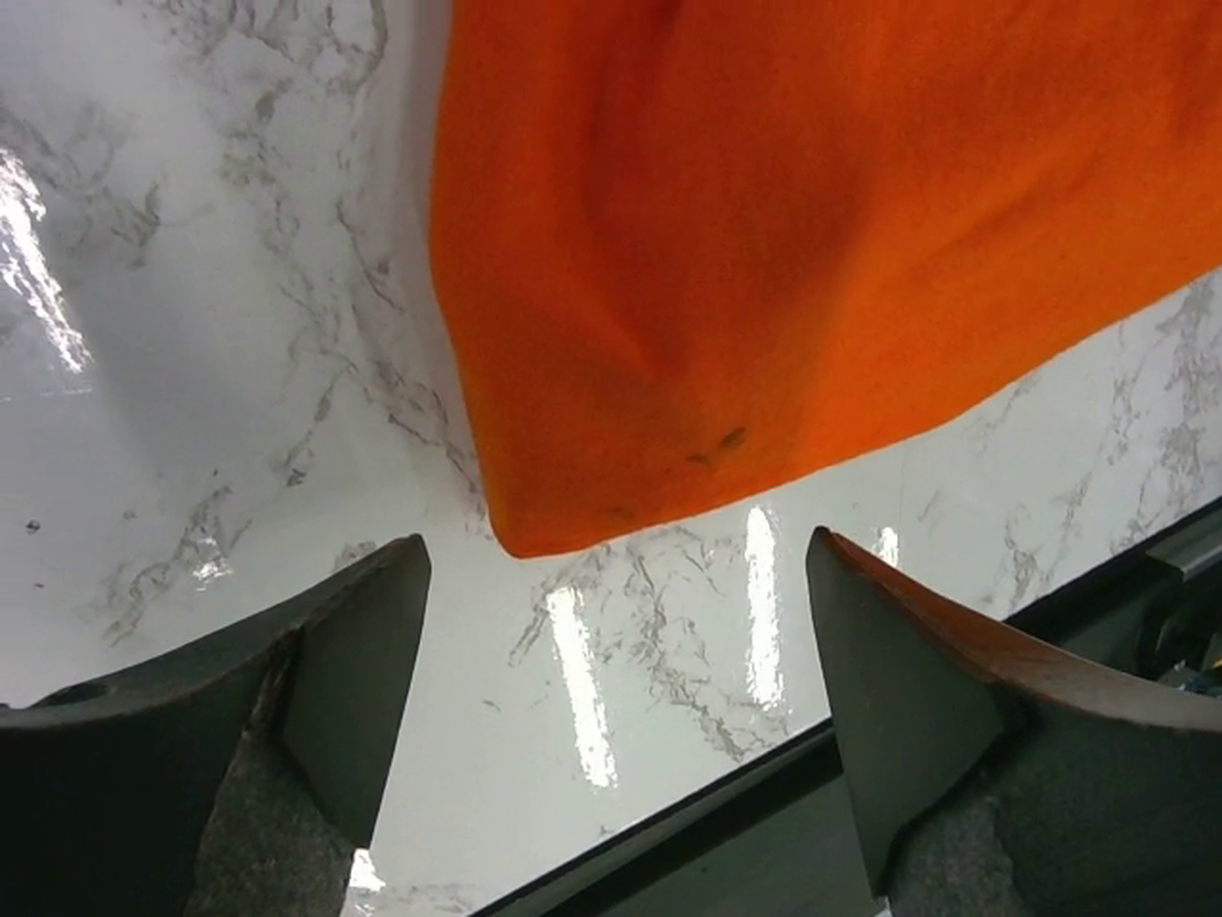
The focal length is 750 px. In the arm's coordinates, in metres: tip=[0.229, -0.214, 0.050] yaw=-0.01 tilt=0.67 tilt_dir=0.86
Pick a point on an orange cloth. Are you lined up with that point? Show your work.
Orange cloth: pixel (749, 239)
Spot straight below the gripper: (578, 520)
Offset right in the picture ≈ 0.032 m
Offset up in the picture ≈ 0.058 m
Picture right, in the arm's axes = (cos(yaw), sin(yaw)) = (cos(-0.01), sin(-0.01)) = (1.000, -0.010)
Picture up, in the arm's axes = (-sin(yaw), cos(yaw)) = (0.010, 1.000)
Move = offset right × picture right + offset up × picture up = 0.032 × (1.000, -0.010) + 0.058 × (0.010, 1.000) = (0.033, 0.058) m
New position = tip + move = (0.229, -0.214) + (0.033, 0.058) = (0.262, -0.156) m
Length of the move = √(0.033² + 0.058²) = 0.067 m
Lined up (within 0.02 m)? 0.067 ≥ 0.02, so no
